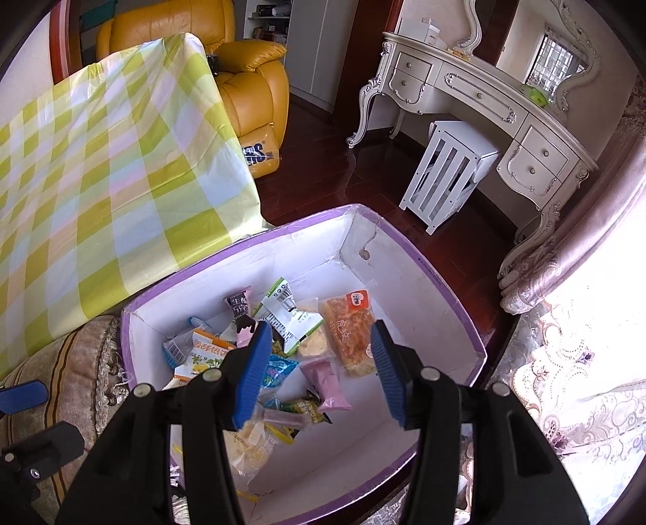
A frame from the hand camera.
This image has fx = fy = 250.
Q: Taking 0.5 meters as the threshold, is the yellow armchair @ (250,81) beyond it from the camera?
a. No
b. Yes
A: b
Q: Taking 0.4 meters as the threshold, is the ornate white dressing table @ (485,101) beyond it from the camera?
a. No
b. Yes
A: b
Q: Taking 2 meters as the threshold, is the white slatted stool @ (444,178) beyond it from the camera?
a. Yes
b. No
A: b
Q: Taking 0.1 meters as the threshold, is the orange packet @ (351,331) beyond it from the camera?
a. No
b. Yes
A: b
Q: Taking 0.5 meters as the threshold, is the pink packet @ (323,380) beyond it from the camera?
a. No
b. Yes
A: a
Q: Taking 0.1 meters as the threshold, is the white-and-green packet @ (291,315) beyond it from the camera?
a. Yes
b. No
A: a
